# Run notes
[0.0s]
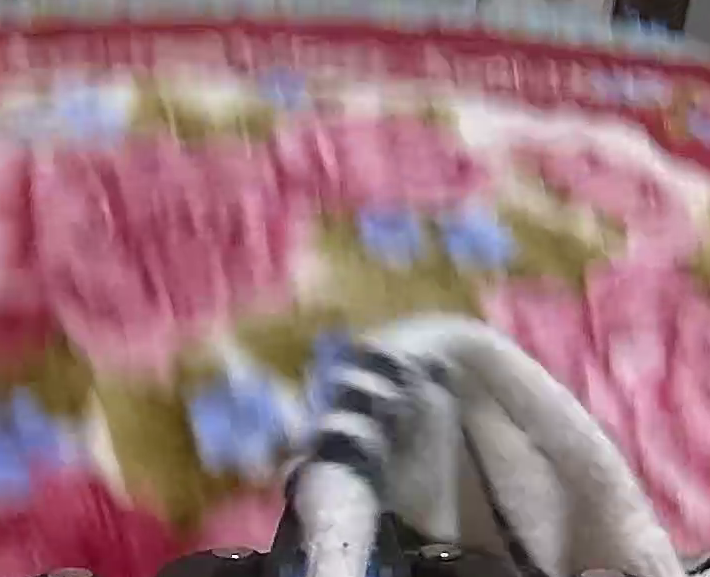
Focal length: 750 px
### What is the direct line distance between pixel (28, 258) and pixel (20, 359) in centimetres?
9.7 cm

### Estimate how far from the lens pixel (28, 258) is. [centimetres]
41.1 cm

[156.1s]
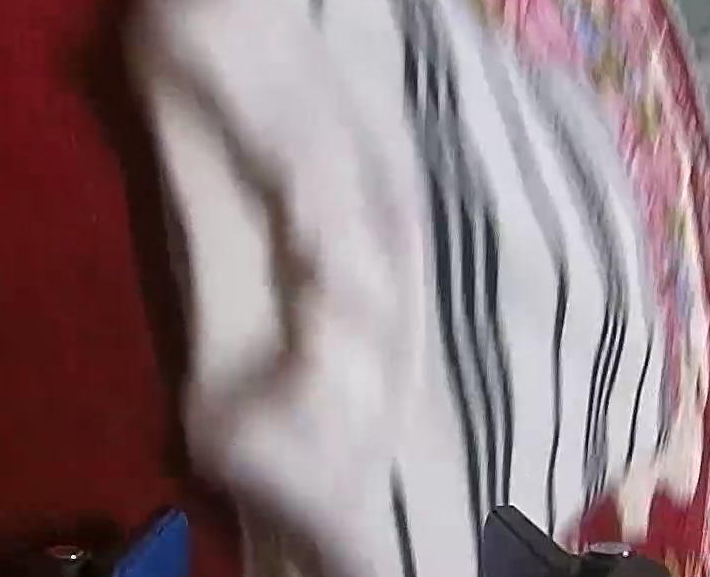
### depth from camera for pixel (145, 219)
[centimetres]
17.5 cm

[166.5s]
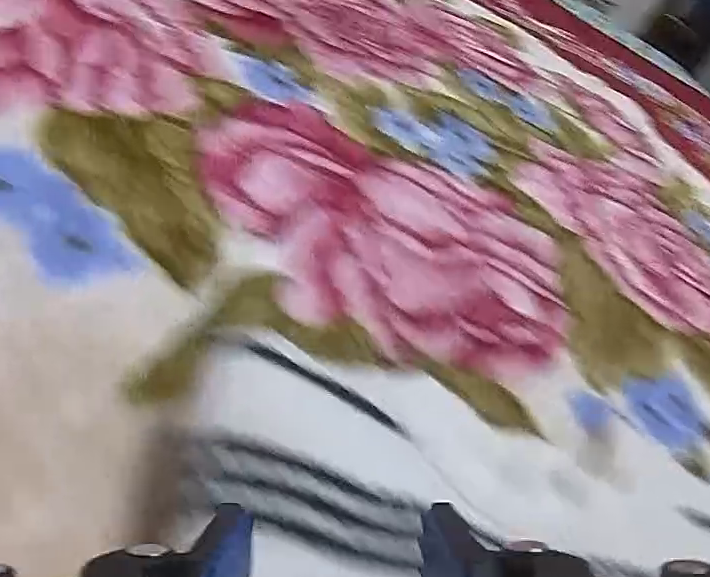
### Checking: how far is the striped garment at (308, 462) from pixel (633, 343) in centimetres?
31.6 cm

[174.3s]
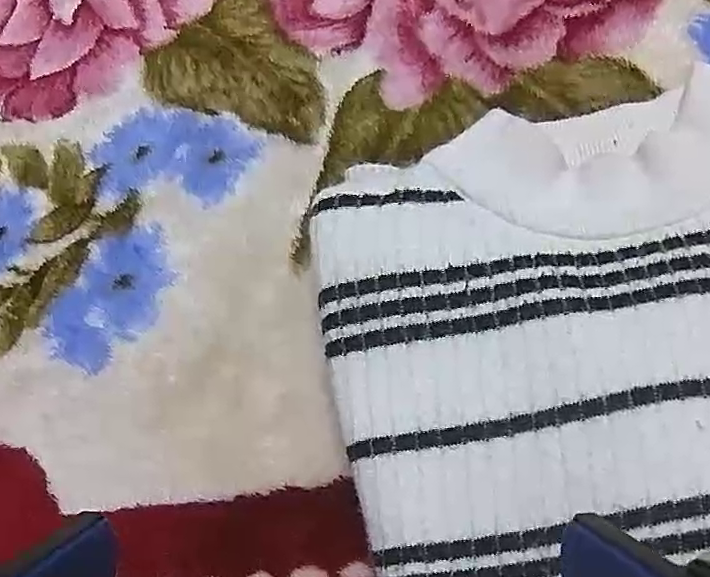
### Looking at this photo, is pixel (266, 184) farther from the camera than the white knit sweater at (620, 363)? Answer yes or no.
Yes

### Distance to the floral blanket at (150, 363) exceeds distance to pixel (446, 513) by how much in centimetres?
10.5 cm

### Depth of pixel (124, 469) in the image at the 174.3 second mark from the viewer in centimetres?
31.9 cm

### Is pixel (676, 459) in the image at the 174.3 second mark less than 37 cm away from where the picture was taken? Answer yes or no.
Yes

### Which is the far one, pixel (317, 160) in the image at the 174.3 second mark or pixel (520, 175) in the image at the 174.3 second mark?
Pixel (317, 160) in the image at the 174.3 second mark

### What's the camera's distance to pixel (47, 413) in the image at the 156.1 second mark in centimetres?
14.4 cm

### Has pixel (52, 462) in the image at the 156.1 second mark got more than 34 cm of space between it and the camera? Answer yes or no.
No

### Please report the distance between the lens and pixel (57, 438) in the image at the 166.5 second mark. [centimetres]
22.2 cm

